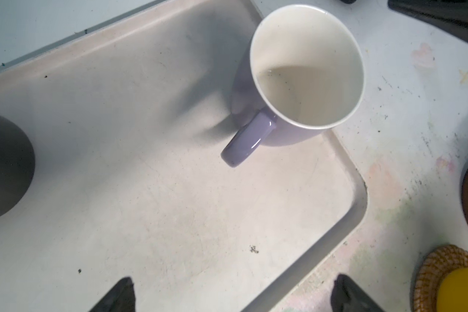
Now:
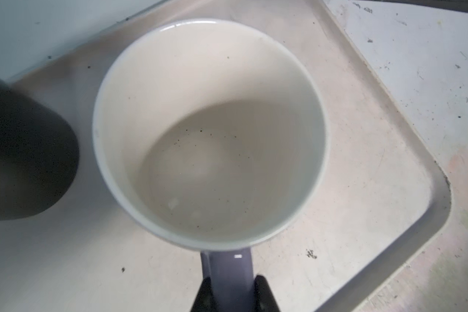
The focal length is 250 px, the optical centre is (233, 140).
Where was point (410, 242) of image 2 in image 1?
[336, 236]
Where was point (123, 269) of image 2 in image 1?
[79, 270]
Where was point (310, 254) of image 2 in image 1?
[252, 249]
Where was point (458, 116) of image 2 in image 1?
[378, 130]
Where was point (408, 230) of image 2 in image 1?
[335, 226]
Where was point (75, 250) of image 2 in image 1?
[30, 254]
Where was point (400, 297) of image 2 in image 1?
[325, 282]
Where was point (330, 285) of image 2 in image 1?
[268, 275]
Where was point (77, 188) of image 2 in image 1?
[33, 195]
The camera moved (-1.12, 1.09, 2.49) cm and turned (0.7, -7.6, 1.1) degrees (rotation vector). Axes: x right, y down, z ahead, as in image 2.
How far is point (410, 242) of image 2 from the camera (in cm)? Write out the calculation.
Match in image 1: (336, 236)
Lens distortion: small, but non-square pixels can throw off triangulation
Estimated depth: about 20.5 cm
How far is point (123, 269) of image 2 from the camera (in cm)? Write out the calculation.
Match in image 1: (79, 270)
Lens distortion: small, but non-square pixels can throw off triangulation
Estimated depth: about 17.7 cm
